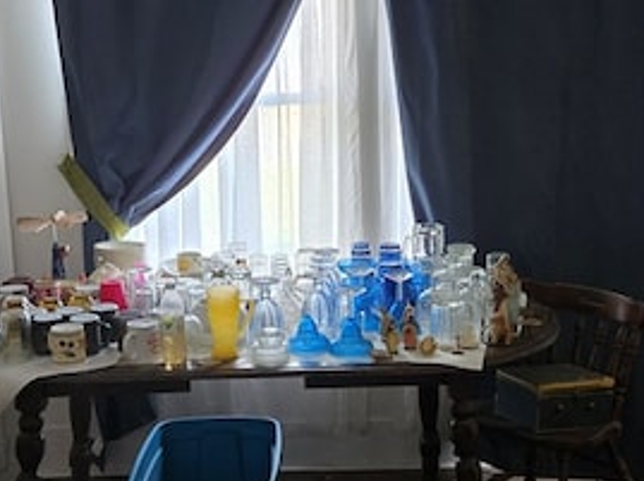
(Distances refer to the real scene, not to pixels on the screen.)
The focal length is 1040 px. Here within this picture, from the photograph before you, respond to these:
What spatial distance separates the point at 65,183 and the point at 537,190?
5.60 feet

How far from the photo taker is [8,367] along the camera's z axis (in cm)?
286

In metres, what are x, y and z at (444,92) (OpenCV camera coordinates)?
(0.42, -0.51, 3.62)

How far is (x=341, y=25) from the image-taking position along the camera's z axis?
12.3ft

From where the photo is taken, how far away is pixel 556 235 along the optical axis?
3.73 meters

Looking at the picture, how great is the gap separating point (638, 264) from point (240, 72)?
157 centimetres

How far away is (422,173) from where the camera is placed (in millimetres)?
3702

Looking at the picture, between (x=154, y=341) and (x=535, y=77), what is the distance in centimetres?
165

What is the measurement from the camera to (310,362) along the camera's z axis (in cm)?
288

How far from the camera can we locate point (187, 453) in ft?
11.0

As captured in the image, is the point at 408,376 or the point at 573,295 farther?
the point at 573,295

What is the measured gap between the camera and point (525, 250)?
3.72 metres

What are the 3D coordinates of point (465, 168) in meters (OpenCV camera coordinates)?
(0.51, -0.25, 3.67)

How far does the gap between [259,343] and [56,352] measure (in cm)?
56

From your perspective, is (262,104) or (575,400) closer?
(575,400)

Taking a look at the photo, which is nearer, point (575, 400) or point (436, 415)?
point (575, 400)

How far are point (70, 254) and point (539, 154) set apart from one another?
169 centimetres

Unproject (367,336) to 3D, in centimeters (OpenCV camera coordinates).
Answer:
(13, 28, 302)

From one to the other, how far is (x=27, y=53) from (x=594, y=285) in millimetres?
2206

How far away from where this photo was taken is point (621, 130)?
143 inches

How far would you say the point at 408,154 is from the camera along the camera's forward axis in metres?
3.70
